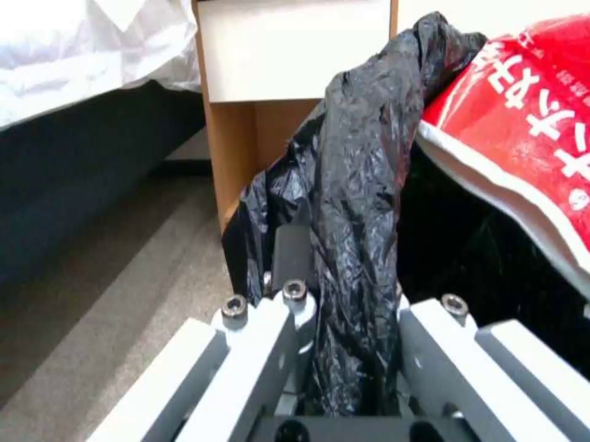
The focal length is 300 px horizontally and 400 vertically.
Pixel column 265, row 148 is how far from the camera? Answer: The z-distance from the camera to pixel column 265, row 148 is 99.5 centimeters.
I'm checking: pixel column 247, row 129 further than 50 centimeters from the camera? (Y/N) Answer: Y
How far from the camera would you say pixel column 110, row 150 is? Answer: Pixel column 110, row 150 has a depth from the camera of 52.4 centimeters.
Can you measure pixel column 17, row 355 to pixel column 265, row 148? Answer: Going straight from pixel column 17, row 355 to pixel column 265, row 148 covers 71.1 centimeters.
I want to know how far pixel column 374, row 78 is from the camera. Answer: Seen from the camera, pixel column 374, row 78 lies at a depth of 12.2 centimeters.
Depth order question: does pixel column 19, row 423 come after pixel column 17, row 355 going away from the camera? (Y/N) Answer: N
